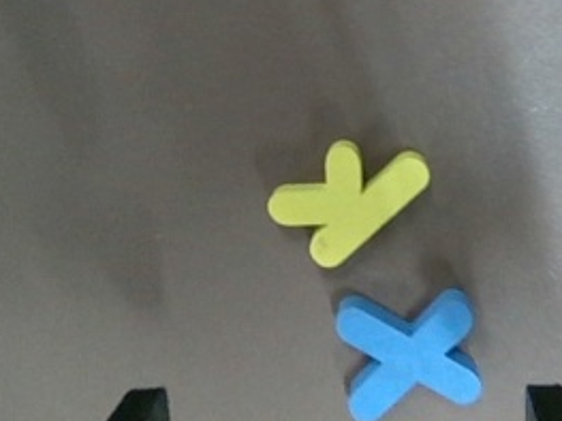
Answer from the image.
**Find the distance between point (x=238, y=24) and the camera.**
18.5 cm

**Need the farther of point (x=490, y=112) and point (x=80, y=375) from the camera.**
point (x=80, y=375)

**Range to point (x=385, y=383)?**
19.3 cm

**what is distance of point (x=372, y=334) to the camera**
19.1 cm

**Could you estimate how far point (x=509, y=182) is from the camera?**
18.6 cm

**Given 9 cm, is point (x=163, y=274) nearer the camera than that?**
no

